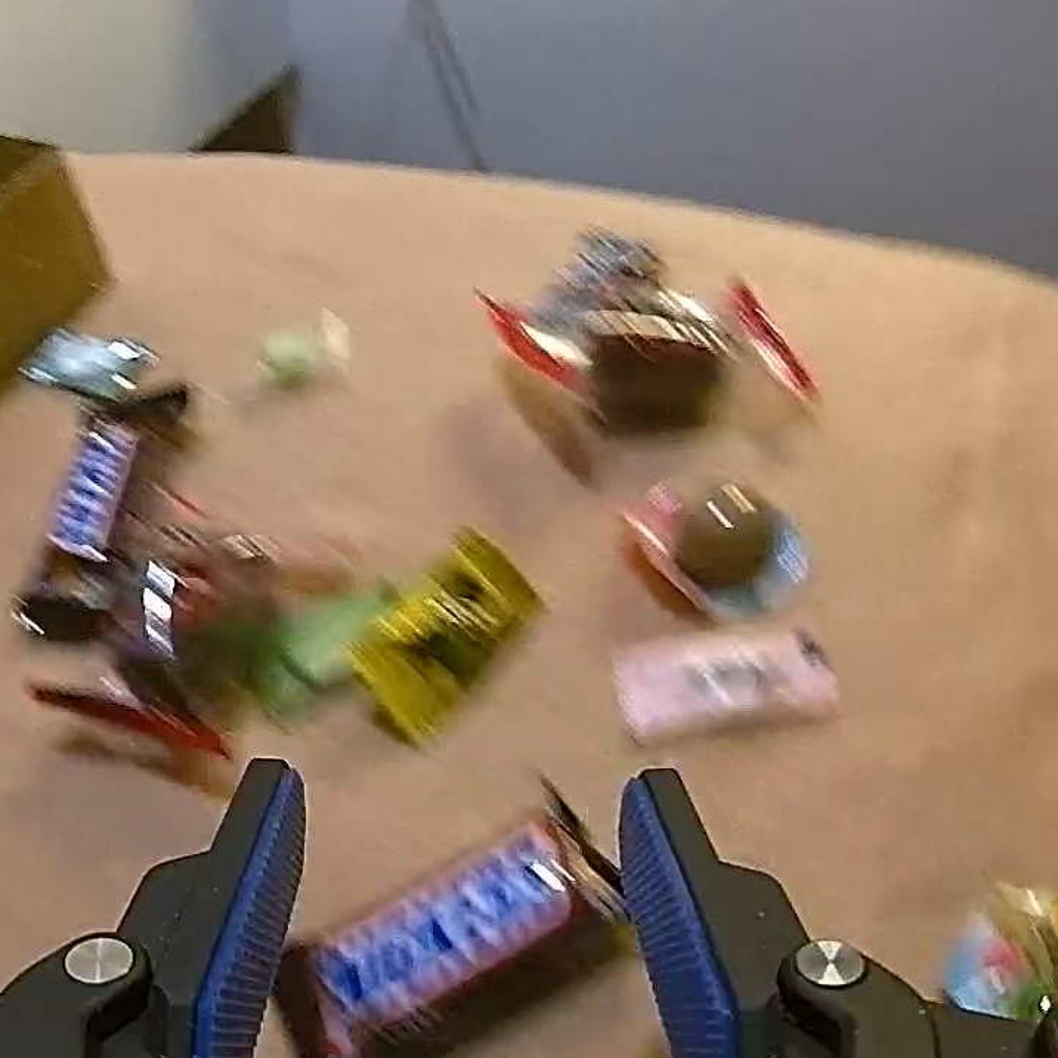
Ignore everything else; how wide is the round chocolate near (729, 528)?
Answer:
It's about 2.5 cm across.
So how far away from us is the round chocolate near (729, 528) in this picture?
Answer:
Its depth is about 21.4 cm.
